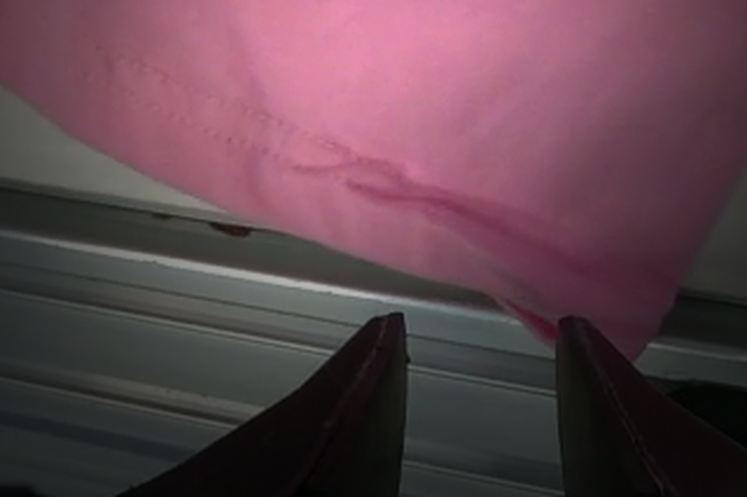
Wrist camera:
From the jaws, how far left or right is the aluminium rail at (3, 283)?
That's 11.3 cm left.
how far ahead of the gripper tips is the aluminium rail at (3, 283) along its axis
Roughly 4.5 cm ahead of the tips.
